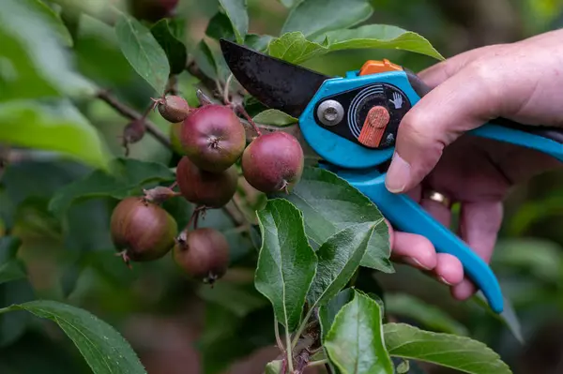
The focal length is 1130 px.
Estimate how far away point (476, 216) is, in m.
0.636
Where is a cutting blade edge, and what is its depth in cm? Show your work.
Position in the image: (272, 78)
Edges: (221, 51), (311, 97)
Size in the image = √((311 - 221)² + (97 - 51)²) = 101 px
Real size ≈ 4.5 cm
Distance = focal length × real size / size in the image = 1130 × 4.5 / 101 = 50.3 cm
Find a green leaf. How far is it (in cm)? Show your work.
Position in the image: (349, 41)
Edges: (268, 47), (426, 39)
Size in the image = √((426 - 268)² + (47 - 39)²) = 158 px
Real size ≈ 6.9 cm
Distance = focal length × real size / size in the image = 1130 × 6.9 / 158 = 49.3 cm
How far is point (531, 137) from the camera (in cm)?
52.3
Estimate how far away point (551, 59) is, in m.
0.532
